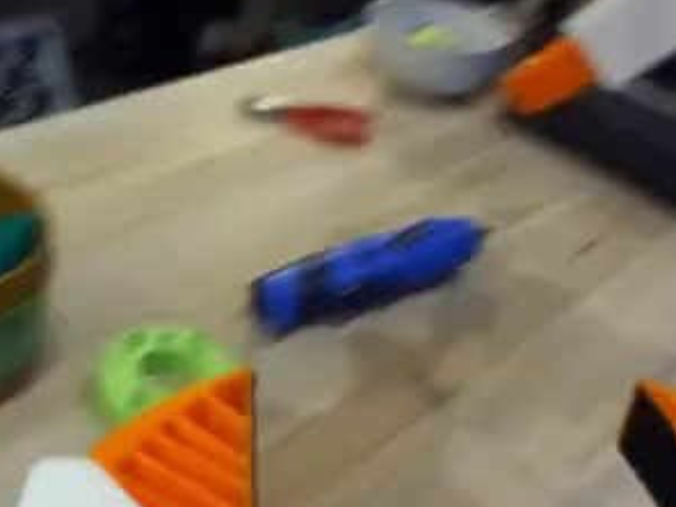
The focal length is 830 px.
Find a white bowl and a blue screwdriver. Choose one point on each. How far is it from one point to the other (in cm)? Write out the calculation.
White bowl: at (451, 69), depth ≈ 85.0 cm
Blue screwdriver: at (366, 272), depth ≈ 58.3 cm
Offset across the image ≈ 26.7 cm
Depth offset = 85.0 − 58.3 = 26.7 cm
Straight-line distance = √(offset across the image² + depth offset²) = √(26.7² + 26.7²) = 37.8 cm
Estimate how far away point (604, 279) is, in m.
0.678
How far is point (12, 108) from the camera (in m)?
1.729
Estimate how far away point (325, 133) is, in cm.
79.7
